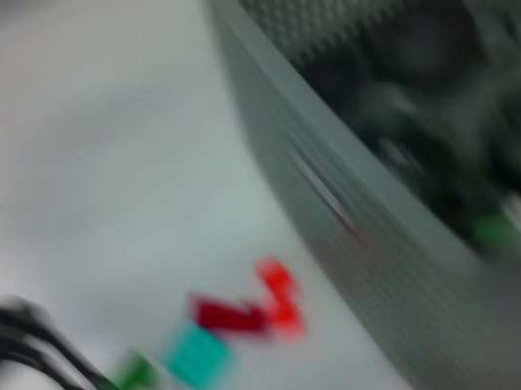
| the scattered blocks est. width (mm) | 42 |
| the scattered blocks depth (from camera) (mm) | 392 |
